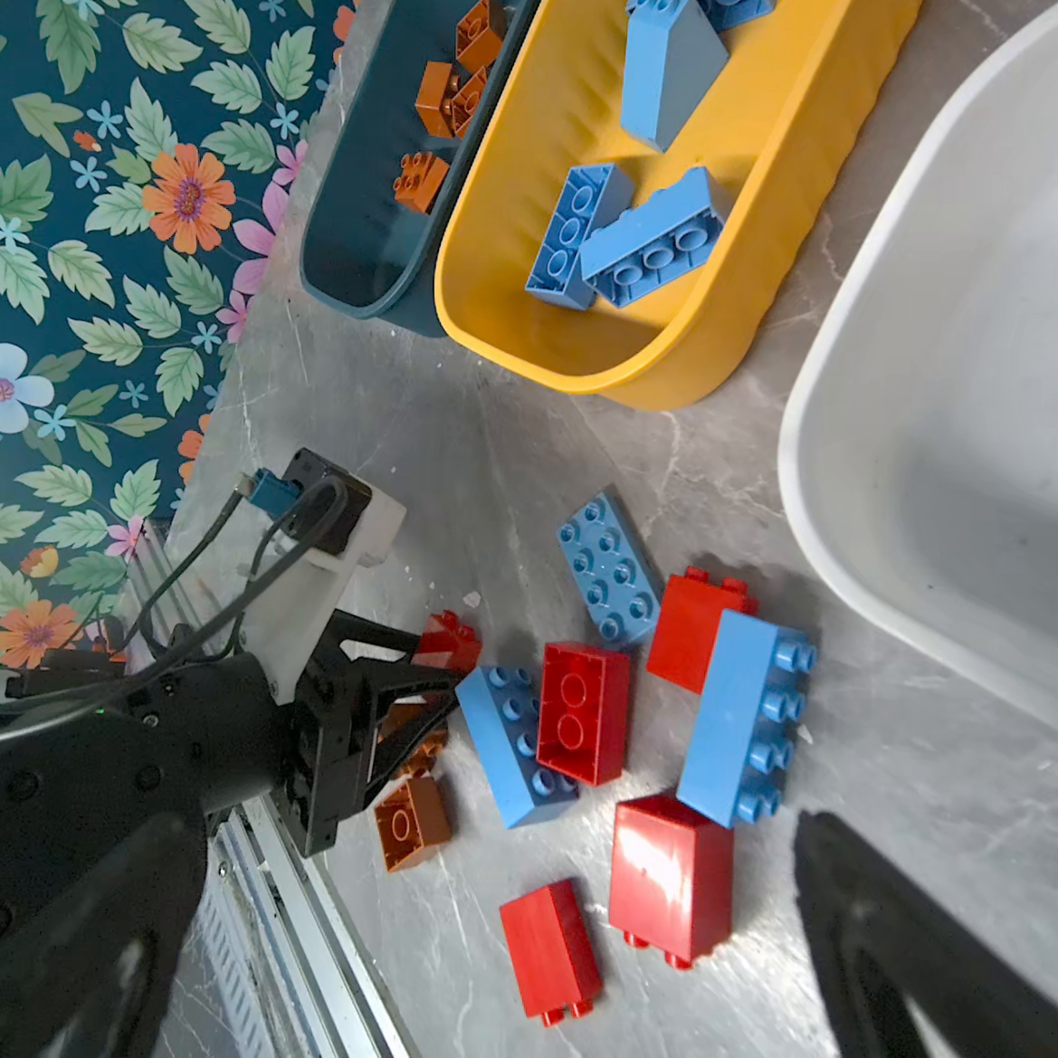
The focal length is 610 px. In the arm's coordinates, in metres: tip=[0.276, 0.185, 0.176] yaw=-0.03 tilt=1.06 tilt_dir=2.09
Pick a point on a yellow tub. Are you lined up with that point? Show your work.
Yellow tub: pixel (832, 56)
Going straight down, the gripper lands at: (812, 804)
Gap right in the picture ≈ 0.064 m
Gap up in the picture ≈ 0.207 m
Picture right, in the arm's axes = (cos(yaw), sin(yaw)) = (cos(-0.03), sin(-0.03)) = (1.000, -0.030)
Picture up, in the arm's axes = (-sin(yaw), cos(yaw)) = (0.030, 1.000)
Move = gap right × picture right + gap up × picture up = 0.064 × (1.000, -0.030) + 0.207 × (0.030, 1.000) = (0.070, 0.205) m
Goal = tip + move = (0.276, 0.185) + (0.070, 0.205) = (0.346, 0.390) m
Length of the move = √(0.070² + 0.205²) = 0.217 m
Lined up (within 0.02 m)? 0.217 ≥ 0.02, so no
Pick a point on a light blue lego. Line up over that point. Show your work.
Light blue lego: pixel (741, 747)
Going straight down, the gripper lands at: (812, 804)
Gap right in the picture ≈ -0.009 m
Gap up in the picture ≈ 0.016 m
Picture right, in the arm's axes = (cos(yaw), sin(yaw)) = (cos(-0.03), sin(-0.03)) = (1.000, -0.030)
Picture up, in the arm's axes = (-sin(yaw), cos(yaw)) = (0.030, 1.000)
Move = gap right × picture right + gap up × picture up = -0.009 × (1.000, -0.030) + 0.016 × (0.030, 1.000) = (-0.009, 0.016) m
Goal = tip + move = (0.276, 0.185) + (-0.009, 0.016) = (0.267, 0.201) m
Length of the move = √((-0.009)² + 0.016²) = 0.018 m
Lined up to begin with (within 0.02 m)? 0.018 < 0.02, so yes
